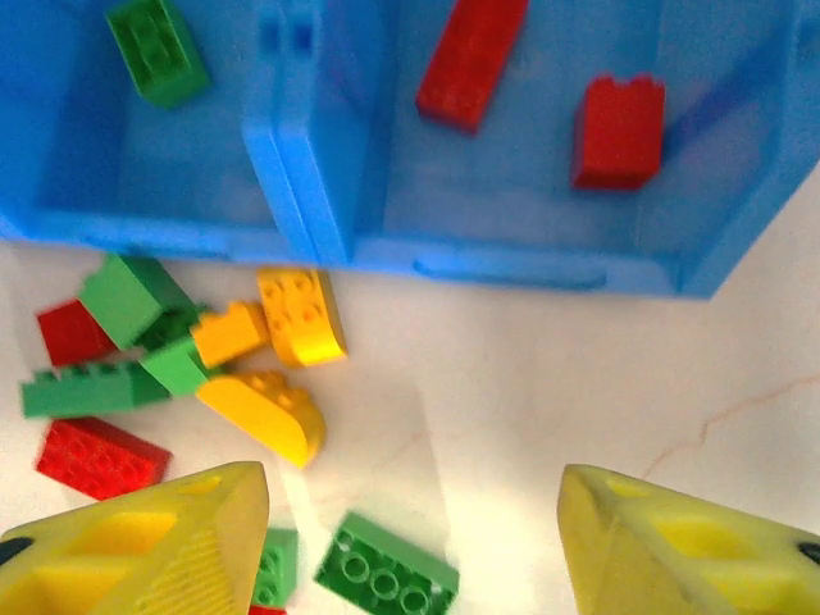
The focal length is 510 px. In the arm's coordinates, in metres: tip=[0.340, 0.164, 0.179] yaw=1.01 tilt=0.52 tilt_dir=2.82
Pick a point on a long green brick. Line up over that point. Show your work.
Long green brick: pixel (95, 390)
Going straight down, the gripper lands at: (455, 384)
Offset right in the image ≈ -0.178 m
Offset up in the image ≈ -0.003 m
Image right, in the arm's axes = (cos(yaw), sin(yaw)) = (cos(1.01), sin(1.01)) = (0.532, 0.847)
Image up, in the arm's axes = (-sin(yaw), cos(yaw)) = (-0.847, 0.532)
Move = offset right × image right + offset up × image up = -0.178 × (0.532, 0.847) + (-0.003) × (-0.847, 0.532) = (-0.092, -0.152) m
New position = tip + move = (0.340, 0.164) + (-0.092, -0.152) = (0.248, 0.012) m
Distance to move = √((-0.092)² + (-0.152)²) = 0.178 m
Lined up to begin with (within 0.02 m)? 0.178 ≥ 0.02, so no
